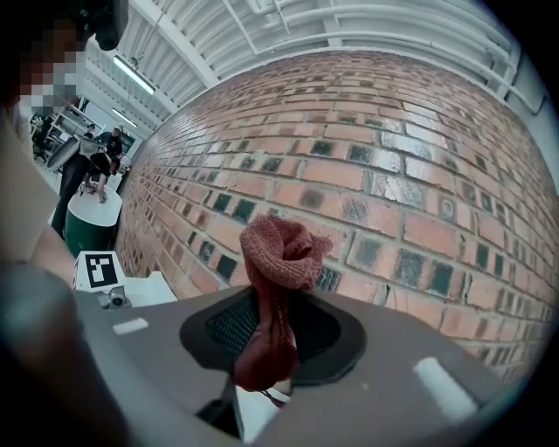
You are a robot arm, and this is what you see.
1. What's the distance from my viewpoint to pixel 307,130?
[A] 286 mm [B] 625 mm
A
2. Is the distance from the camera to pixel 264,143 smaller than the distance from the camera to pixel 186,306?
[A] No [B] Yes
A
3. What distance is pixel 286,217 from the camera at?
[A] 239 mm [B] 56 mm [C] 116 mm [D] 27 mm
A
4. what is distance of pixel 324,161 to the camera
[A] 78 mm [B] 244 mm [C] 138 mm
B
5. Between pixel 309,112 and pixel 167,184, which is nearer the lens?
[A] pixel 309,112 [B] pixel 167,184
A
